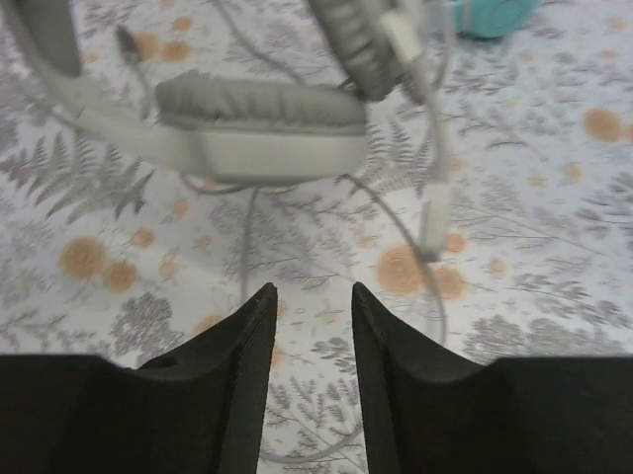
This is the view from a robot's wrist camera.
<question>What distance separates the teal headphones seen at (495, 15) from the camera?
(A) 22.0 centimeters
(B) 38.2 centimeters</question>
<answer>B</answer>
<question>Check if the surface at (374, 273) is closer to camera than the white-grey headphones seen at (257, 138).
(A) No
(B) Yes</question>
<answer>A</answer>
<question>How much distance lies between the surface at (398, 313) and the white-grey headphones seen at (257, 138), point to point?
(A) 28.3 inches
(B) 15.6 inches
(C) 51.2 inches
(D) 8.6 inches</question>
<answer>D</answer>
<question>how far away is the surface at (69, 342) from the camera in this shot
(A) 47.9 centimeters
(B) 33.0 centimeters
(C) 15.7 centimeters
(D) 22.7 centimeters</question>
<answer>B</answer>
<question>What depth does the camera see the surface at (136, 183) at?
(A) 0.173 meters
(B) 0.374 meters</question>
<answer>B</answer>
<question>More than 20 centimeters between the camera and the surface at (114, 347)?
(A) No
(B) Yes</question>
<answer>B</answer>
